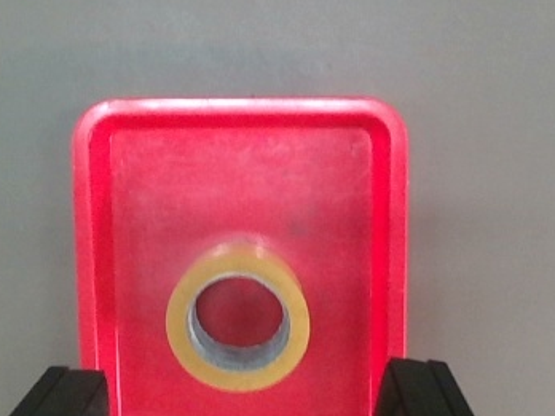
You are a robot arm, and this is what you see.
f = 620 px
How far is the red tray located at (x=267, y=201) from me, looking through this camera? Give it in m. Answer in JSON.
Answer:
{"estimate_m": 0.521}
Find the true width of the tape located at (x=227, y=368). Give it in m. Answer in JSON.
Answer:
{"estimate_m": 0.116}
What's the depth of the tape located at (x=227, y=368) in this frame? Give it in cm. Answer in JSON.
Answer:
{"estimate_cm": 49.4}
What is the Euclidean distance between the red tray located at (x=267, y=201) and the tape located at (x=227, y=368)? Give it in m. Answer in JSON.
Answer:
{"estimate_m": 0.140}
